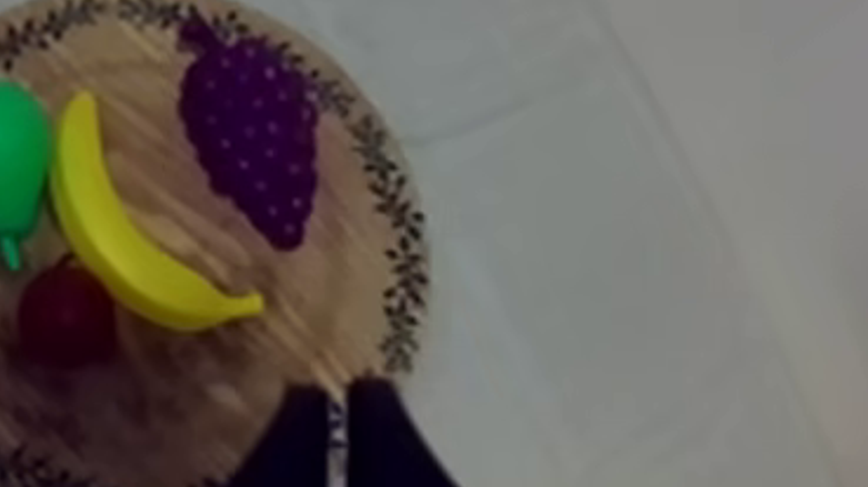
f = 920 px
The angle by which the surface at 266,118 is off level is 8°.
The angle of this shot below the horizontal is 61°.
